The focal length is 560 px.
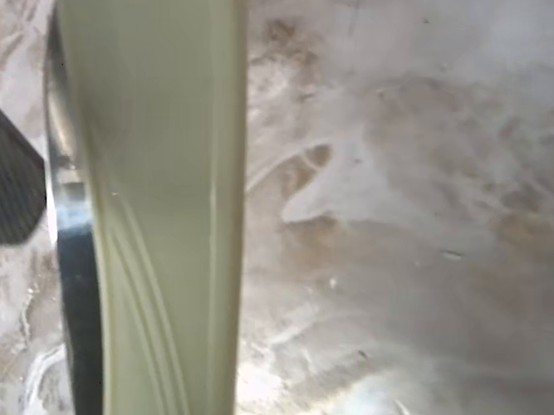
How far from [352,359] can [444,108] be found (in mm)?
59

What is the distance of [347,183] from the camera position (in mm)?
144

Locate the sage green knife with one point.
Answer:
(154, 222)

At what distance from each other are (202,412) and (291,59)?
95mm

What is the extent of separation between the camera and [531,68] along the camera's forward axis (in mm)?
128

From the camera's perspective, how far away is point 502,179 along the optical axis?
0.427 feet

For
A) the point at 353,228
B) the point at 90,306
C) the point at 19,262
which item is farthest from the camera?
the point at 19,262

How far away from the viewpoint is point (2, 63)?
20.1 centimetres

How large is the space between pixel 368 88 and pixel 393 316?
0.051m

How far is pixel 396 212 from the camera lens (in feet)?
0.457

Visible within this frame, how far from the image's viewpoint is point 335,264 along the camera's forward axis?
0.146 metres

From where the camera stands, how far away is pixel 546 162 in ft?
0.416

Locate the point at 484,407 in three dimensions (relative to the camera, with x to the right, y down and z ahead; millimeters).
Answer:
(42, 40, 132)

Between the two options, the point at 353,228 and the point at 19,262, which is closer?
the point at 353,228

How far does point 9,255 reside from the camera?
20.0cm

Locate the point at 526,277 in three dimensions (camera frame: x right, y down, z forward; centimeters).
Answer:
(4.9, 1.3, 12.9)
